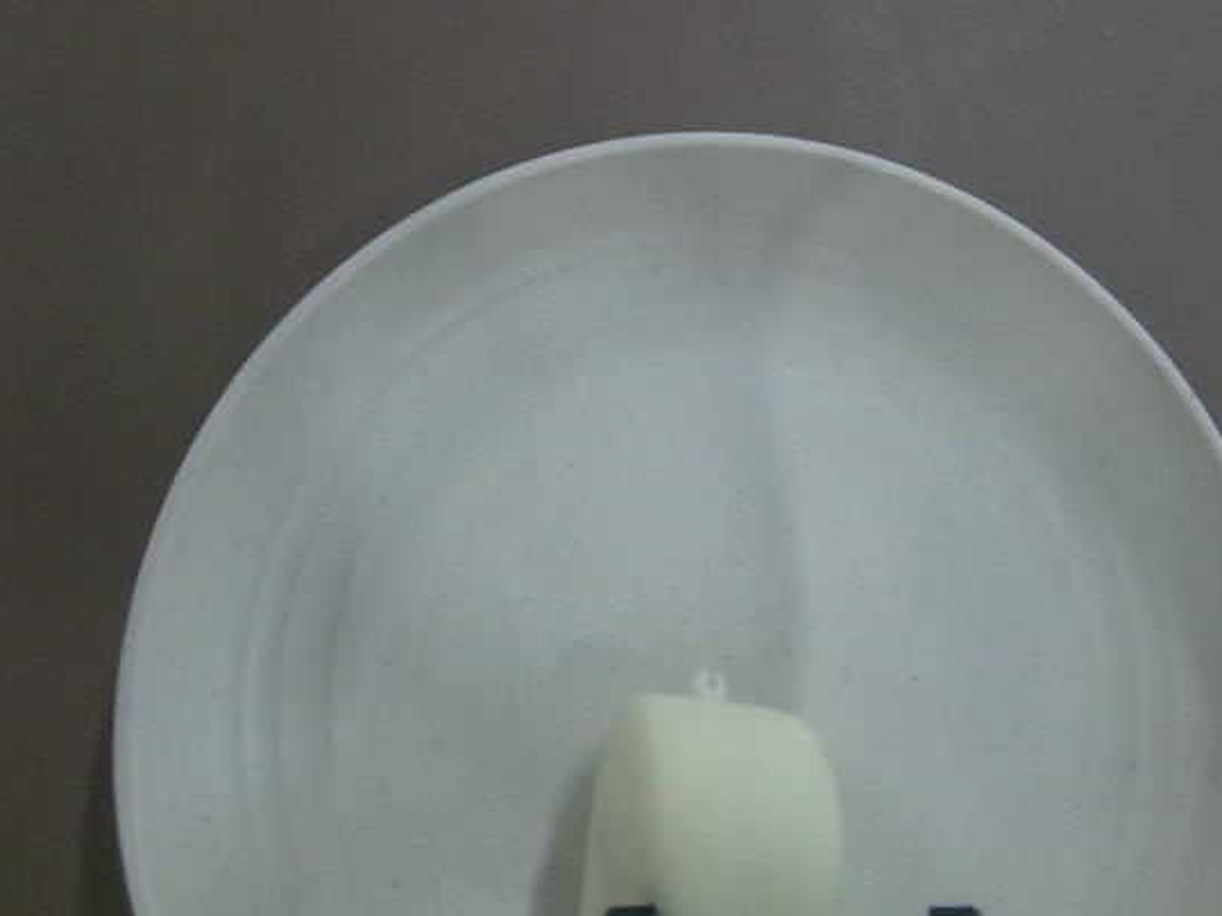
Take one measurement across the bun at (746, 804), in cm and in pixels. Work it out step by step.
Real span ≈ 4.3 cm
Endpoints: (592, 804), (839, 804)
Span in the image = 839 − 592 = 247 px
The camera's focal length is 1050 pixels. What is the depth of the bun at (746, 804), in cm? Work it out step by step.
Depth = focal length × real span ÷ span in the image = 1050 × 4.3 ÷ 247 = 18.3 cm
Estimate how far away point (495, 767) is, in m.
0.190
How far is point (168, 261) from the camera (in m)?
0.210
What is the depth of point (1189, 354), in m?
0.237
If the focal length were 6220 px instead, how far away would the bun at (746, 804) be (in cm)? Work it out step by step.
Depth = focal length × real span ÷ span in the image = 6220 × 4.3 ÷ 247 = 108.3 cm
